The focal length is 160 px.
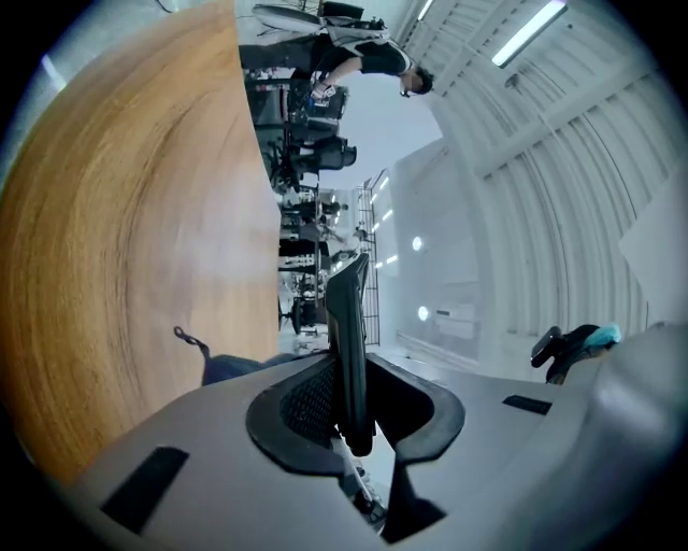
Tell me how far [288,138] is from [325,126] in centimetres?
70.5

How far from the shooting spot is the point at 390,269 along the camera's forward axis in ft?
22.925

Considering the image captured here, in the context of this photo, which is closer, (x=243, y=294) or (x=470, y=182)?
(x=243, y=294)

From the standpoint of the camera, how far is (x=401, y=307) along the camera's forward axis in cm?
697.9

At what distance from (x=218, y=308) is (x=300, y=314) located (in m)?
2.441

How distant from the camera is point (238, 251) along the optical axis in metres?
0.389

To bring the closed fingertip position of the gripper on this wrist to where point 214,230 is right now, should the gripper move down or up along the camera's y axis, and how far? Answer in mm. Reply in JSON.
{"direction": "up", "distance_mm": 140}

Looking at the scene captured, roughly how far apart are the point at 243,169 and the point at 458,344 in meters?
6.003

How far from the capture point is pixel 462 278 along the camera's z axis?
434.7 centimetres

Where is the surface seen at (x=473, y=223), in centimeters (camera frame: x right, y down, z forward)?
(141.0, -57.3, 153.0)

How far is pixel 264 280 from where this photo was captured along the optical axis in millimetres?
661

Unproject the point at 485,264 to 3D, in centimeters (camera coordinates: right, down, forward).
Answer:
(143.6, -10.3, 141.4)

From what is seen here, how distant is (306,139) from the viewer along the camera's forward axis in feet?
7.851

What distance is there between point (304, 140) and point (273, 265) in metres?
2.846

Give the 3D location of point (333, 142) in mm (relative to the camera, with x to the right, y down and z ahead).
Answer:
(-172, -1543, 1602)

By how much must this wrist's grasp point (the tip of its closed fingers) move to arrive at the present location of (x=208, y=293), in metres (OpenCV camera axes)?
(-0.272, -0.017, 0.140)

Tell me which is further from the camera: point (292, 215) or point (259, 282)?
point (292, 215)

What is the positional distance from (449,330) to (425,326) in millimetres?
1187

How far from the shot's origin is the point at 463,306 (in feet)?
14.026

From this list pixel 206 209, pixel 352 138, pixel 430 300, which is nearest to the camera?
pixel 206 209

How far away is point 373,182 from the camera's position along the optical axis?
6977 mm

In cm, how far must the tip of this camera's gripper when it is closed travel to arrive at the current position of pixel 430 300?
639.2

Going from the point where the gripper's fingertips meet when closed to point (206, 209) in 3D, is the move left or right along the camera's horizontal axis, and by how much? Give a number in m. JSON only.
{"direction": "left", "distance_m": 0.267}

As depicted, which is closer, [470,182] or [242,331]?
[242,331]

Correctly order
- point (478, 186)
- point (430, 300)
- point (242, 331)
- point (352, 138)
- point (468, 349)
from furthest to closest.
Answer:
point (430, 300) → point (468, 349) → point (352, 138) → point (478, 186) → point (242, 331)

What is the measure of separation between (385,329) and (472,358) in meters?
3.682

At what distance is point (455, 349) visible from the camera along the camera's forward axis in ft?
14.484
